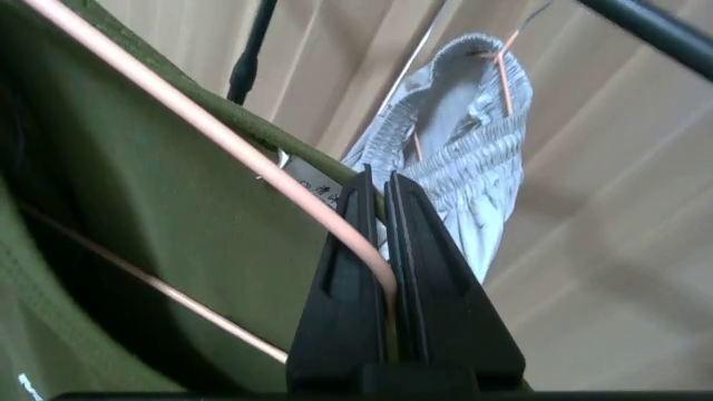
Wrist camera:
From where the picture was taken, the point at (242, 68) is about 18.5 in away.
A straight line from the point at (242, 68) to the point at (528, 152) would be 19.3 in long.
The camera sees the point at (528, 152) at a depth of 25.2 in.
